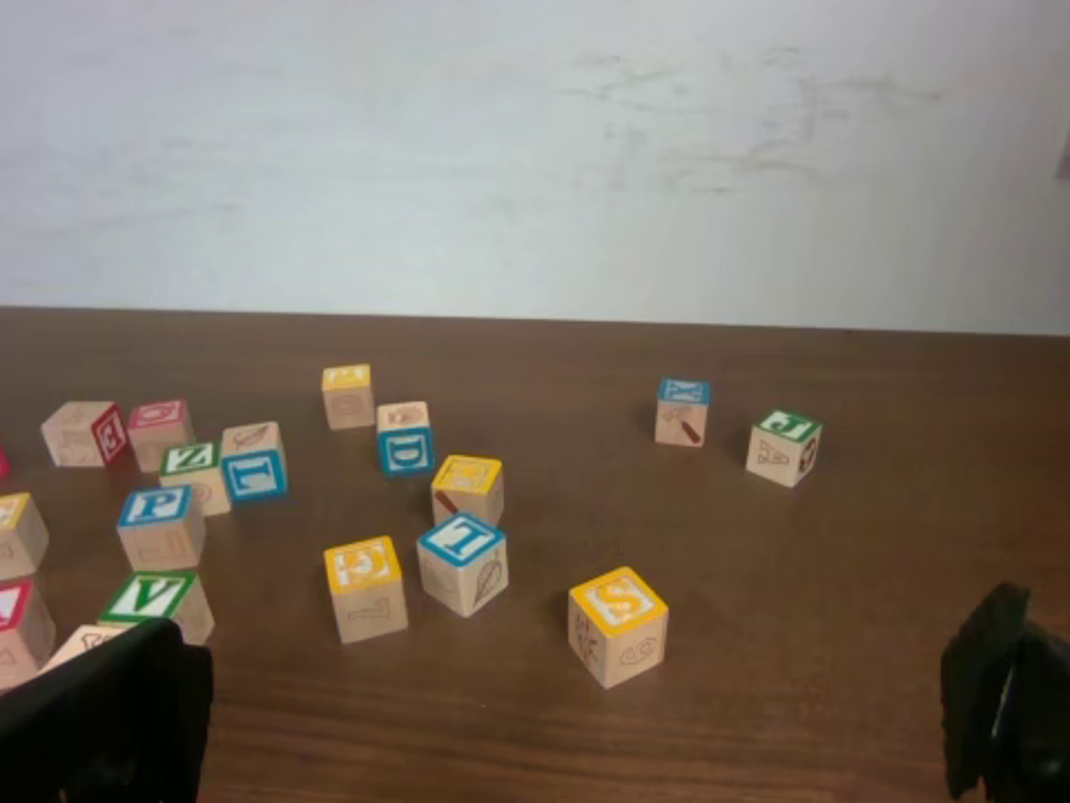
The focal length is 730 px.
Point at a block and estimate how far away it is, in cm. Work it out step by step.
Position in the image: (616, 605)
Edge pixels: (595, 580), (641, 672)
Size in the image = sqrt((641 - 595)^2 + (672 - 580)^2) = 103 px
Real size ≈ 4.2 cm
Depth = focal length * real size / size in the image = 730 * 4.2 / 103 = 29.8 cm
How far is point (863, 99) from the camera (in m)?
0.541
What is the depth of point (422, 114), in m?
0.571
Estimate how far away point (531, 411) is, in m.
0.506
